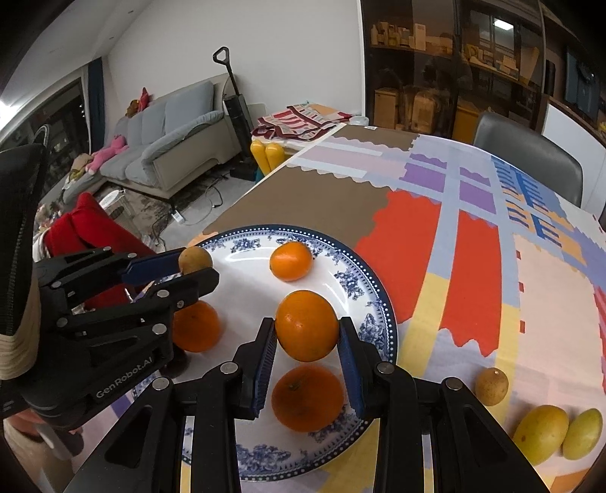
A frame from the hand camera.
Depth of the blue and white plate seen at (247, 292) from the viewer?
193 mm
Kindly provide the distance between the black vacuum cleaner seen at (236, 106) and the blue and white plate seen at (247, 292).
1710 mm
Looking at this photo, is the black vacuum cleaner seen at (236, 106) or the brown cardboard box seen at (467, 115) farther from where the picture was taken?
the black vacuum cleaner
